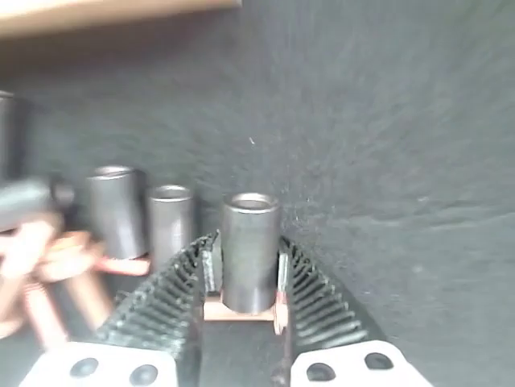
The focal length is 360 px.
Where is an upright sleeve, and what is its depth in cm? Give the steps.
Location: (251, 226)
Edges: (222, 253), (277, 253)
Size in pixels = 277 - 222 = 55 px
Real size ≈ 1.8 cm
Depth = focal length * real size / size in pixels = 360 * 1.8 / 55 = 11.8 cm
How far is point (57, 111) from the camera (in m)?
0.147
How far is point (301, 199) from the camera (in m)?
0.156
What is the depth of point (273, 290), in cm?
12.6
